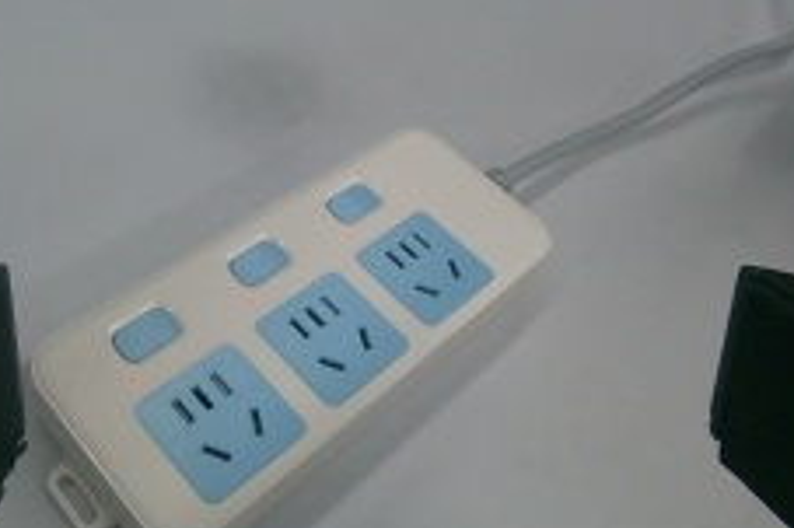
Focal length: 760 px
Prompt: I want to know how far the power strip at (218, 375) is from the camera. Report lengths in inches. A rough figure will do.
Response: Roughly 8 in.

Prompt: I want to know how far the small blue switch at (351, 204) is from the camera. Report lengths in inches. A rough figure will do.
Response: Roughly 10 in.

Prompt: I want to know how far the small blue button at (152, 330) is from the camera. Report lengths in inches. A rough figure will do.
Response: Roughly 8 in.

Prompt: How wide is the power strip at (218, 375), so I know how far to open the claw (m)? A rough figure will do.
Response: Something like 0.07 m.

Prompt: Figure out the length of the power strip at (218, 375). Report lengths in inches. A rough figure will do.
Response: It's about 7 in long.

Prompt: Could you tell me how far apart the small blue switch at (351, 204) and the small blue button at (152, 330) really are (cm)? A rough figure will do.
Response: approx 8 cm

